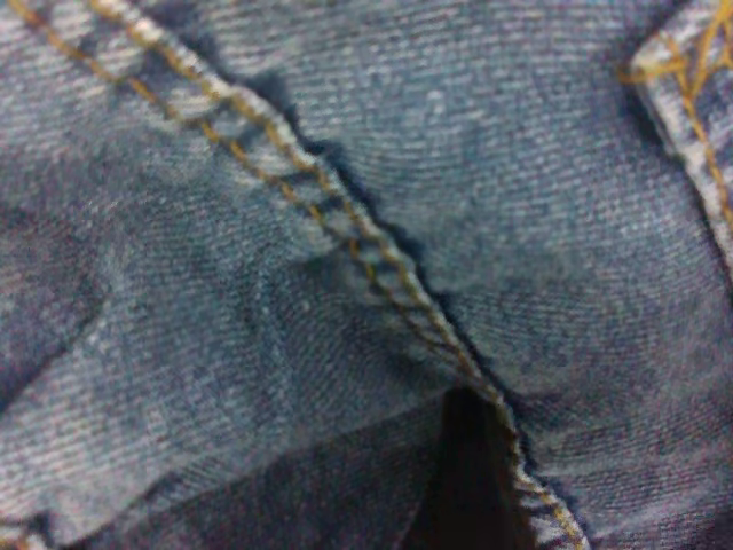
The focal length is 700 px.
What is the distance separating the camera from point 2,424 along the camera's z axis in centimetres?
10.3

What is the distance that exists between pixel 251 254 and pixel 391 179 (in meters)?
0.03

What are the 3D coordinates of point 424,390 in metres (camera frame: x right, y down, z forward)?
(0.008, 0.018, 0.119)

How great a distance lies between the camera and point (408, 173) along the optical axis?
93mm

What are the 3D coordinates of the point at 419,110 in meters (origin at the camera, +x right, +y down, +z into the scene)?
(0.006, -0.022, 0.090)

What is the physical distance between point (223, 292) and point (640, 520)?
0.285 feet

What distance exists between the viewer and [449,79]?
8.9 cm

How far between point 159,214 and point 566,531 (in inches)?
3.57

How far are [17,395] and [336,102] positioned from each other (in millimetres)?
63

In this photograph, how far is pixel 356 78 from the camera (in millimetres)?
88

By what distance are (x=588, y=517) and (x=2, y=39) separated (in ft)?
0.39

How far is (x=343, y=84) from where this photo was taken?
0.291 feet

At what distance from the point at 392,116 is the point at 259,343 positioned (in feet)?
0.14

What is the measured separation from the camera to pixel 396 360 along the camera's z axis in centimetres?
11.7

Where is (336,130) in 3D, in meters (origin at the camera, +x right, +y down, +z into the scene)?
(-0.005, -0.020, 0.091)

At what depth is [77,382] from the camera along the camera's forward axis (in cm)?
10.3

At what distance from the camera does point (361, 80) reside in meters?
0.09

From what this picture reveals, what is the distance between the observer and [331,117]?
90mm
